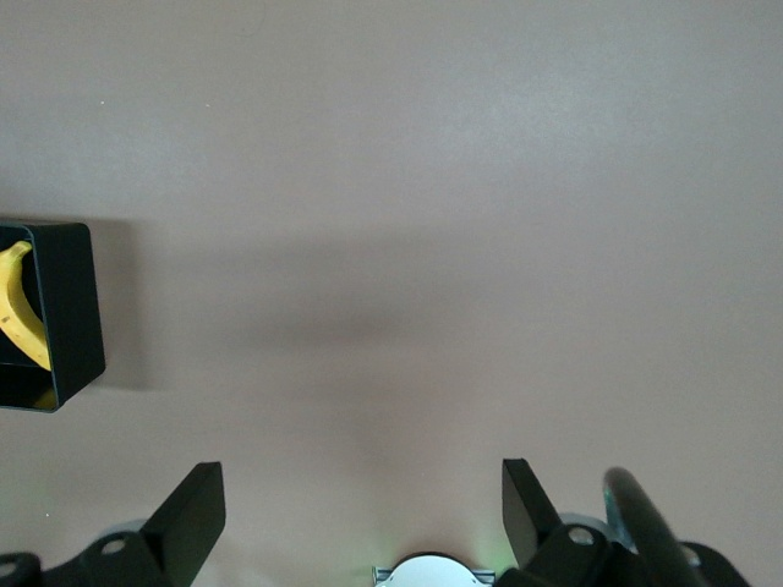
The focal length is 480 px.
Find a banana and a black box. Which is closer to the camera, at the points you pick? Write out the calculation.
Banana: pixel (22, 327), depth ≈ 64.0 cm
Black box: pixel (58, 269), depth ≈ 58.0 cm
Compare the depths: 58.0 < 64.0
Closer to the camera: black box
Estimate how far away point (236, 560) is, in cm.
76.5
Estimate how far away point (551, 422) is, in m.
0.639
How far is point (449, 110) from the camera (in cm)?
55.4
